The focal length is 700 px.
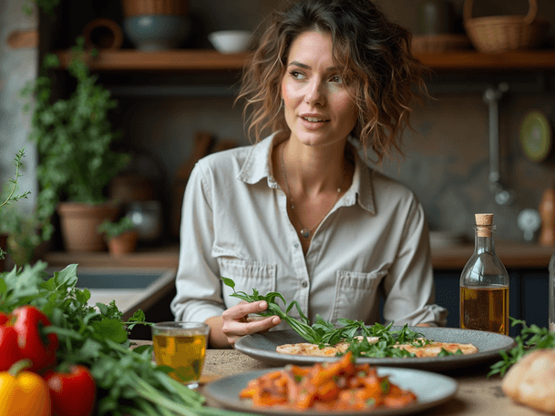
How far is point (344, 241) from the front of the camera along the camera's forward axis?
5.90 ft

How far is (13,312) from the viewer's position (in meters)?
0.83

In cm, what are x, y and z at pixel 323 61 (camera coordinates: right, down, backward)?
(11, -34, -163)

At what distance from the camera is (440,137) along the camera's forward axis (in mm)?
3568

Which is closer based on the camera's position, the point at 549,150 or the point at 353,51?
the point at 353,51

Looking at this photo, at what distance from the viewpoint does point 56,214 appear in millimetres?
3268

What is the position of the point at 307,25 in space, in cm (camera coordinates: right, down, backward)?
(7, -44, -170)

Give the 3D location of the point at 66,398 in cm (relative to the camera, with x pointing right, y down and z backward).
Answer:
(-23, 21, -78)

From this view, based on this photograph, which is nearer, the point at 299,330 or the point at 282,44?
the point at 299,330

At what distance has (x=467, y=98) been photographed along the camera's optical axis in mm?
3544

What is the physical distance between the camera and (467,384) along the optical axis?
97 cm

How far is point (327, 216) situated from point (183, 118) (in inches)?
77.9

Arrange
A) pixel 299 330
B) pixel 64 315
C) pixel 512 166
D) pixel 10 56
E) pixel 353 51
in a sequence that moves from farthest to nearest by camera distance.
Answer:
pixel 512 166, pixel 10 56, pixel 353 51, pixel 299 330, pixel 64 315

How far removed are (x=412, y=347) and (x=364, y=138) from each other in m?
0.78

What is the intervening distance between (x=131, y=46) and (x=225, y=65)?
0.63 m

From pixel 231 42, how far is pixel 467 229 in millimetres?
1519

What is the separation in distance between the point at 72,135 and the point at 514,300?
200cm

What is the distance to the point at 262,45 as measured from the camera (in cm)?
184

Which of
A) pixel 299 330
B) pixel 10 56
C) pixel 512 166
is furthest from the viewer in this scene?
pixel 512 166

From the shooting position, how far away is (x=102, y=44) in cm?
343

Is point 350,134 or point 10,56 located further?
point 10,56

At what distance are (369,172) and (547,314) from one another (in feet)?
4.47

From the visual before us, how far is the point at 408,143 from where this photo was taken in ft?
11.6
